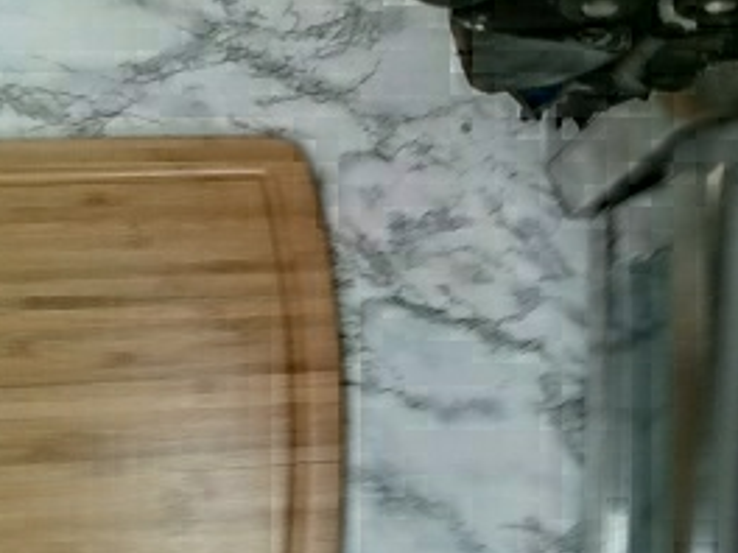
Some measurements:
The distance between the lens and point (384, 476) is 44.5 cm.
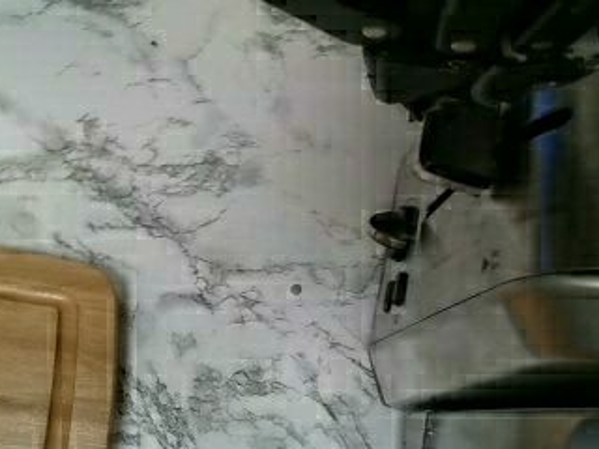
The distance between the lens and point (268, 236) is 32.8 cm.
